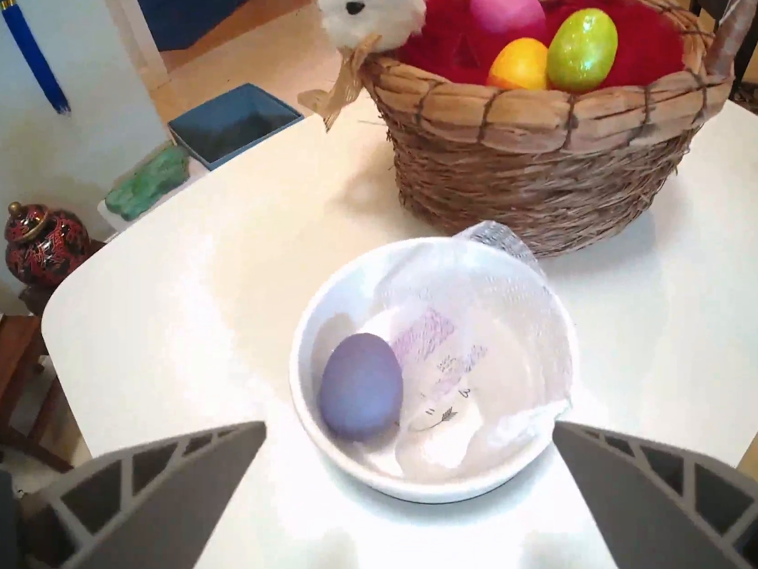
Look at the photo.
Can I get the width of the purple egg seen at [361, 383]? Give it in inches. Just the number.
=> 1.6
